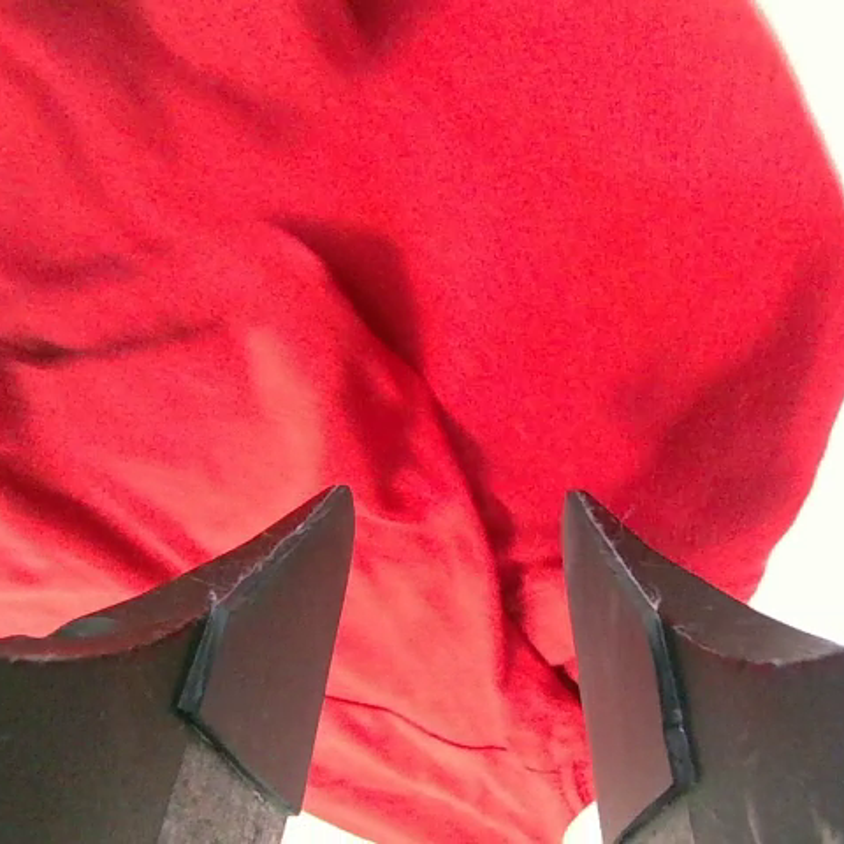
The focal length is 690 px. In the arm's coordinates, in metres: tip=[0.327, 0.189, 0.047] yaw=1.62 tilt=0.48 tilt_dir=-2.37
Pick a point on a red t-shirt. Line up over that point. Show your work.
Red t-shirt: pixel (459, 259)
Where the gripper would land: (499, 435)
Error right in the image ≈ -0.011 m
Error up in the image ≈ 0.045 m
Image right, in the arm's axes = (cos(yaw), sin(yaw)) = (cos(1.62), sin(1.62)) = (-0.049, 0.999)
Image up, in the arm's axes = (-sin(yaw), cos(yaw)) = (-0.999, -0.049)
Move = error right × image right + error up × image up = -0.011 × (-0.049, 0.999) + 0.045 × (-0.999, -0.049) = (-0.044, -0.013) m
Target = tip + move = (0.327, 0.189) + (-0.044, -0.013) = (0.283, 0.176) m
Distance to move = √((-0.044)² + (-0.013)²) = 0.046 m
Lined up already (within 0.02 m)? 0.046 ≥ 0.02, so no
